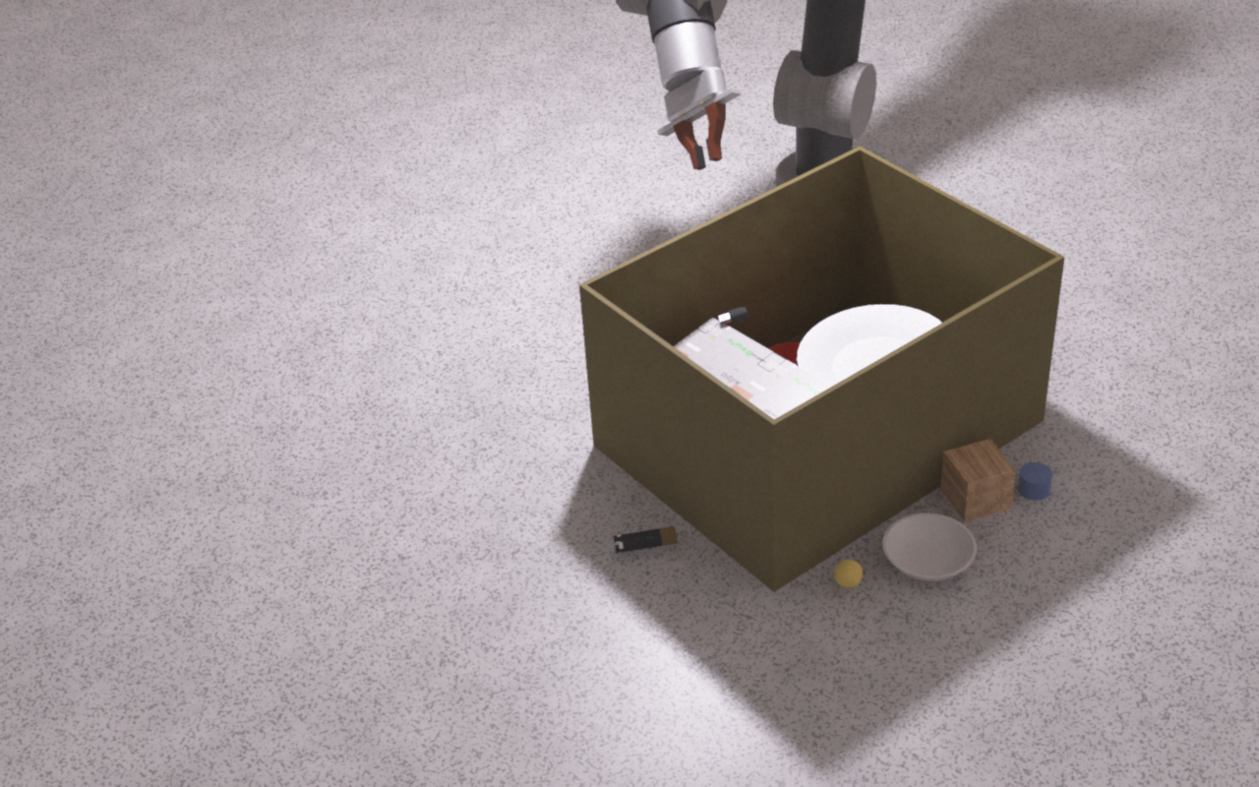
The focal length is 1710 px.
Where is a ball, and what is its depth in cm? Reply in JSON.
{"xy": [848, 574], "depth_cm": 168.9}
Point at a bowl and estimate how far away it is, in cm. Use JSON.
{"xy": [929, 546], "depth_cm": 174.1}
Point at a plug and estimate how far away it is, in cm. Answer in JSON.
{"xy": [734, 316], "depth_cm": 183.2}
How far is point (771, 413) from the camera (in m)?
1.722
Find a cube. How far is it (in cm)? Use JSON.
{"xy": [978, 480], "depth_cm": 174.0}
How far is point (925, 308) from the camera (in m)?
1.963
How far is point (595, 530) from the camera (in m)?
1.792
